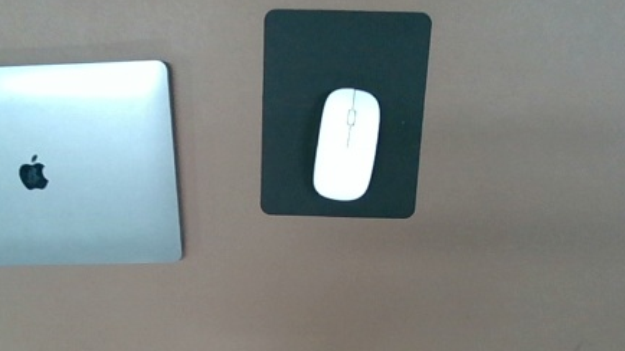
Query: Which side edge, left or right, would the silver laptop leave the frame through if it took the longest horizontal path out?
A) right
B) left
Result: A
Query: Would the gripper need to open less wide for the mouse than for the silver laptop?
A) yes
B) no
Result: A
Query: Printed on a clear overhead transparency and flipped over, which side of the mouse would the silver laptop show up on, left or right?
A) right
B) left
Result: A
